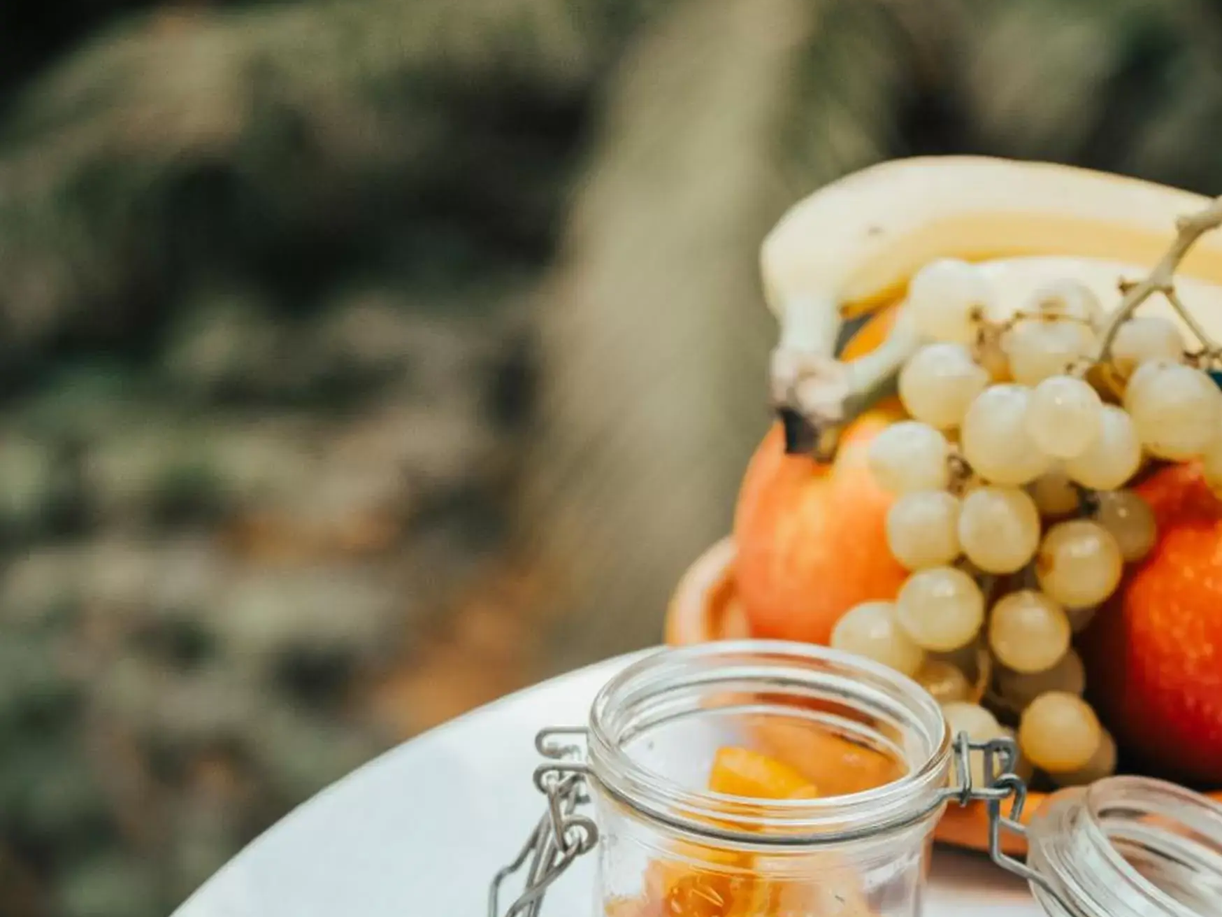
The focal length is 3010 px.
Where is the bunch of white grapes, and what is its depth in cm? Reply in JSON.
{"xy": [1048, 494], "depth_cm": 85.2}
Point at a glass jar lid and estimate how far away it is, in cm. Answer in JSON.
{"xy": [1189, 905], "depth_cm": 83.6}
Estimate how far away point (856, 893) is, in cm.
77.6
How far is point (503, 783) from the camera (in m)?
0.911
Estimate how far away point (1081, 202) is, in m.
0.999
